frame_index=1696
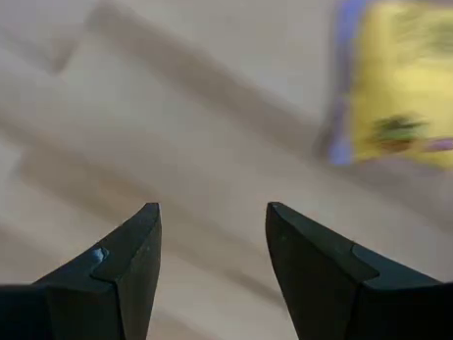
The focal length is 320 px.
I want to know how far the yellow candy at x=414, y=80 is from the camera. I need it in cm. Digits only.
14.3

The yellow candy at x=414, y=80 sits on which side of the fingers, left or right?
right

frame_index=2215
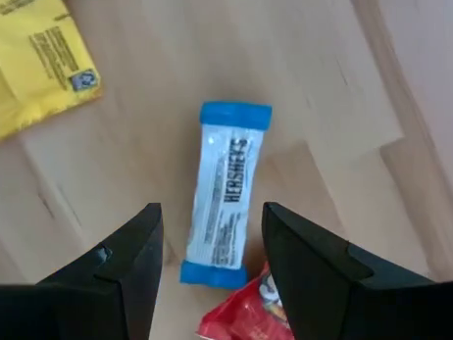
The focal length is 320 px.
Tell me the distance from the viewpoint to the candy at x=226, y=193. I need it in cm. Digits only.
15.2

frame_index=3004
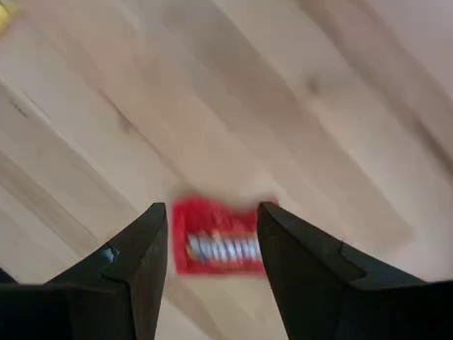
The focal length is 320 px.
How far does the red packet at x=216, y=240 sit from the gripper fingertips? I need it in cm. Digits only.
11.4

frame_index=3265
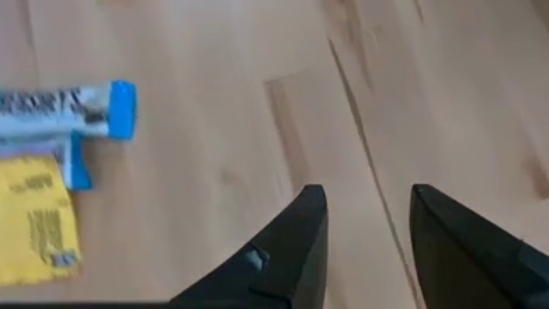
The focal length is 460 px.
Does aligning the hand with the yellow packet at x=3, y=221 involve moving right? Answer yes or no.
No

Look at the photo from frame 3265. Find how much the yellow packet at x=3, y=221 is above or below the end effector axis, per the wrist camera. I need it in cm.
down: 7.5

